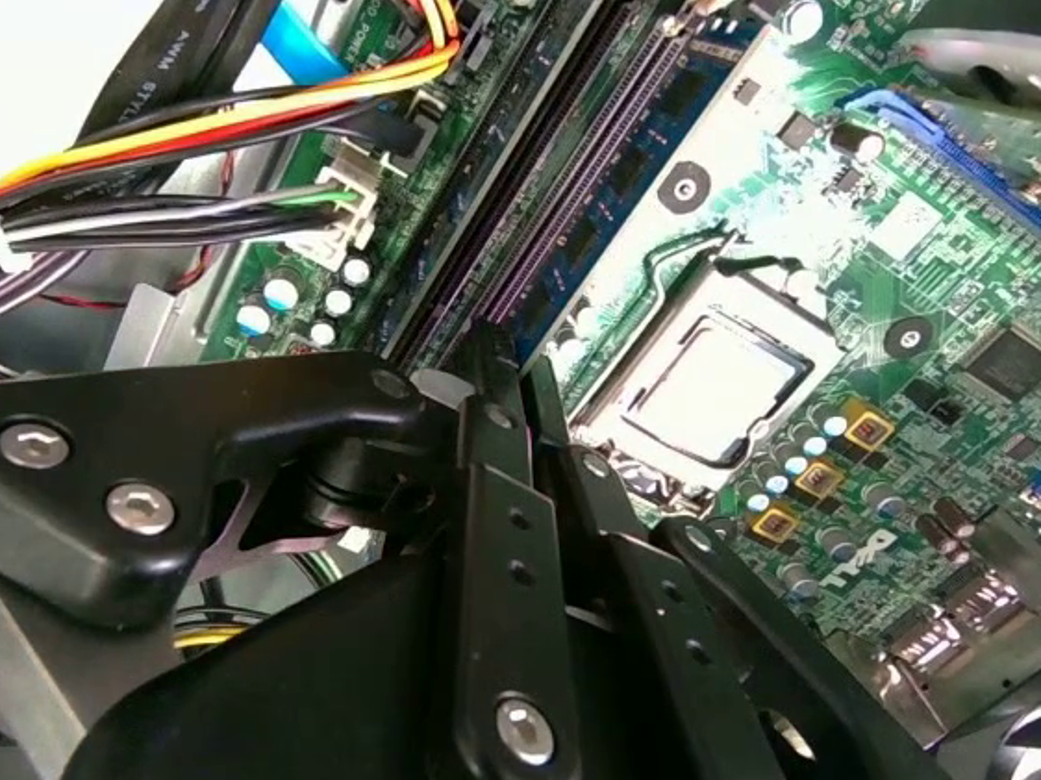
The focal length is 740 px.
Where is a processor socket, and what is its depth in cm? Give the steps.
Location: (727, 362)
Endpoints: (648, 466), (780, 292)
Size in the image = sqrt((780 - 648)**2 + (466 - 292)**2) = 218 px
Real size ~ 5.5 cm
Distance from the camera = focal length * real size / size in the image = 740 * 5.5 / 218 = 18.7 cm
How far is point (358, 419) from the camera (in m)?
0.108
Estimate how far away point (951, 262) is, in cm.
17.6
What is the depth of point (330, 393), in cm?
10.8
